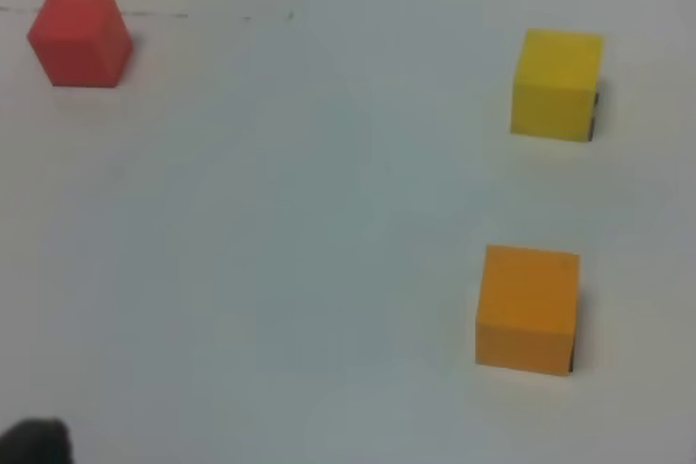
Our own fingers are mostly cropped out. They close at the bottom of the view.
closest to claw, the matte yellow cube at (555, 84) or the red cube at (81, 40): The matte yellow cube
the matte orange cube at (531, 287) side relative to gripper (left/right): Right
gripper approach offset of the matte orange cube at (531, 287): 21.6cm
